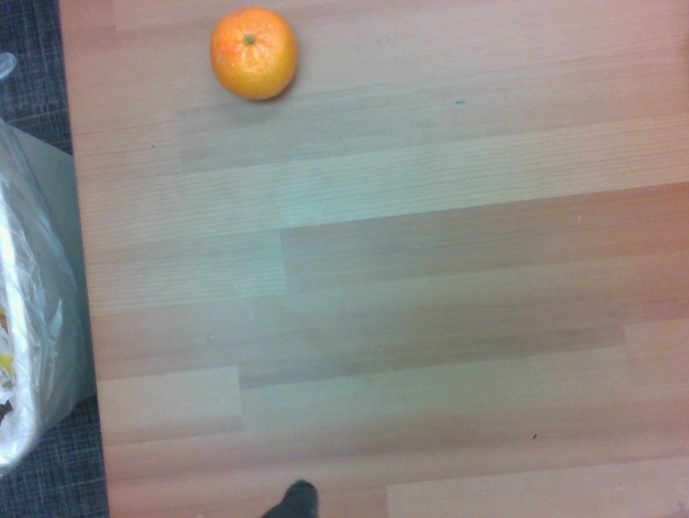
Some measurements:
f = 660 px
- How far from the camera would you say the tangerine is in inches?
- 16.0 in
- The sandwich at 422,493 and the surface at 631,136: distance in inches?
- No sandwich in view, so I can't say.
